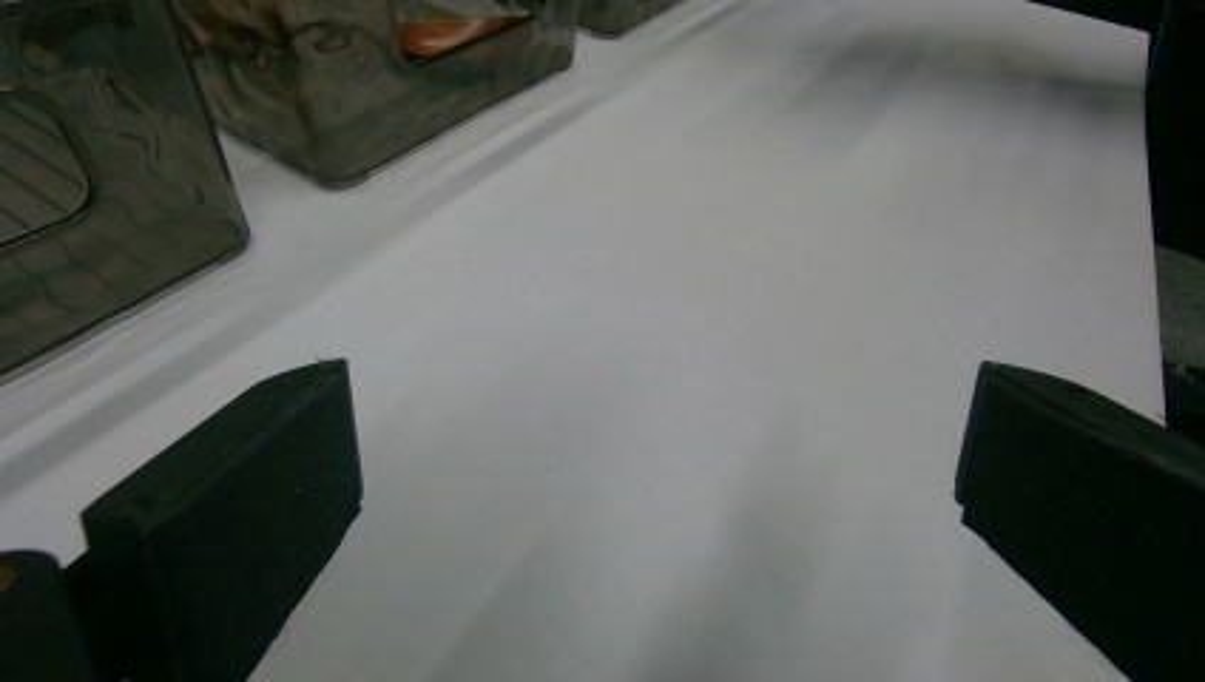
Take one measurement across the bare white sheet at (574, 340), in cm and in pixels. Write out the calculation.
True size ≈ 32.7 cm
Edge pixels: (83, 340), (1155, 340)
Size in the image = 1155 - 83 = 1072 px
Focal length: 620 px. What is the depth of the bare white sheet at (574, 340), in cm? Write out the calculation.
Distance from the camera = focal length · true size / size in the image = 620 · 32.7 / 1072 = 18.9 cm
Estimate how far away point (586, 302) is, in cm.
19.1
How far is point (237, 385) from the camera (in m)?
0.157
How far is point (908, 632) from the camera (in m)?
0.134
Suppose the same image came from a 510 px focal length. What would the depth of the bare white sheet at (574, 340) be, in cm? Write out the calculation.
Distance from the camera = focal length · true size / size in the image = 510 · 32.7 / 1072 = 15.6 cm
